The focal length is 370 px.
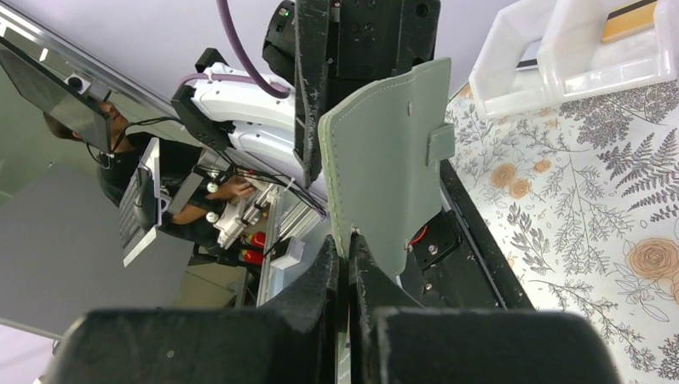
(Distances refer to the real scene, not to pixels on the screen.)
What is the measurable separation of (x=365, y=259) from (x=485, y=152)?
0.50 m

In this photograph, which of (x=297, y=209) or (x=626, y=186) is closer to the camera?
(x=626, y=186)

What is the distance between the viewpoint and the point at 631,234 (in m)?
0.34

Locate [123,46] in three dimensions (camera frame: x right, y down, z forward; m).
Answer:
(-0.412, -0.278, 0.708)

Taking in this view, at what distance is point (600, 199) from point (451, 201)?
0.696ft

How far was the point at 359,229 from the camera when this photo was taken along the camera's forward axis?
0.476ft

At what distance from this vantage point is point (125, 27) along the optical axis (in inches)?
27.14

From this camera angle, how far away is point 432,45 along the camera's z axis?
22.1 cm

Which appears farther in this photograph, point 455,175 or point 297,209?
point 297,209

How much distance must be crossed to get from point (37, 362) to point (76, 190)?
1.20m

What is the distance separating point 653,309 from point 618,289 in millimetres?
30

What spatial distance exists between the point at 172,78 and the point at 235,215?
0.76 meters

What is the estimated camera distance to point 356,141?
5.30 inches

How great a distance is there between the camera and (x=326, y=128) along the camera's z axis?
0.12 m

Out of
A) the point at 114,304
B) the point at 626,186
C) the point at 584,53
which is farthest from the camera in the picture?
the point at 114,304

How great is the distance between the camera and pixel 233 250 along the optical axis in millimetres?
1852

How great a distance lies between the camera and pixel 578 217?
38.7 centimetres

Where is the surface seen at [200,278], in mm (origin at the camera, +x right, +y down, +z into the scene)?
(-1197, 752, 3192)

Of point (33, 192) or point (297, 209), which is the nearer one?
point (297, 209)

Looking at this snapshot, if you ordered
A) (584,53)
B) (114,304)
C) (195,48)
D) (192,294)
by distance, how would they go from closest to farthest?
(584,53) → (195,48) → (114,304) → (192,294)

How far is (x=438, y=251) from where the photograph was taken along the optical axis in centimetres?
51.8

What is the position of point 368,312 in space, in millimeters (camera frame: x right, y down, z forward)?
(6, 23, 70)
